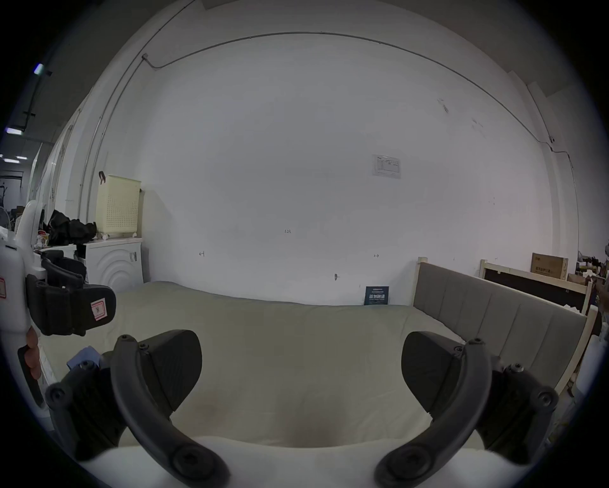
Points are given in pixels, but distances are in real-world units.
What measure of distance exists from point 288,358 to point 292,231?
784mm

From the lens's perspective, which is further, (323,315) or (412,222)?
(412,222)

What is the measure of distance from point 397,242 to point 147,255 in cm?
206.8

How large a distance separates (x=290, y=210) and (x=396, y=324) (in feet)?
3.09

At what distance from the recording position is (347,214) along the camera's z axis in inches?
45.88

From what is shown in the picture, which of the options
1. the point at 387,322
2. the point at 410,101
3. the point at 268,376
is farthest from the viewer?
the point at 410,101

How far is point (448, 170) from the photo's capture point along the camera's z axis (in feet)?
3.68

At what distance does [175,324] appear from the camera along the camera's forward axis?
653 mm

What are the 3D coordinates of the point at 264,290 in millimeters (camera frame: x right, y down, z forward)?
(-280, 315, 1198)

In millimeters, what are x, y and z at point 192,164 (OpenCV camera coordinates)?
(-890, -634, 1155)

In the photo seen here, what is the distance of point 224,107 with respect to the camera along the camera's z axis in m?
1.11

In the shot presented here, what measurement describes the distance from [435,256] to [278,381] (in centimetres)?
134.8

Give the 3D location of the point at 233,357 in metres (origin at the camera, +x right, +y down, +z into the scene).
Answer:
(-0.256, 0.406, 0.535)

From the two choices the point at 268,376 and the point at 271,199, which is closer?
the point at 268,376

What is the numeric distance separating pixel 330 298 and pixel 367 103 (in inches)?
60.12

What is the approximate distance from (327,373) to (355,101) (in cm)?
170.4

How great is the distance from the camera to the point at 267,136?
3.717ft

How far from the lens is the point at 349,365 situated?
54.0 cm

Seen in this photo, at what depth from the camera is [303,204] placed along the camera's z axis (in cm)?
116.5

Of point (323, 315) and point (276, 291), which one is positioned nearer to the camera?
point (323, 315)

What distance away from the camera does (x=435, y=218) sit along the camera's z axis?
1.15m

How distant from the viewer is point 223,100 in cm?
110.1

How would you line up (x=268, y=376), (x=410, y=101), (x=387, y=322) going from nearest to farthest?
(x=268, y=376)
(x=387, y=322)
(x=410, y=101)
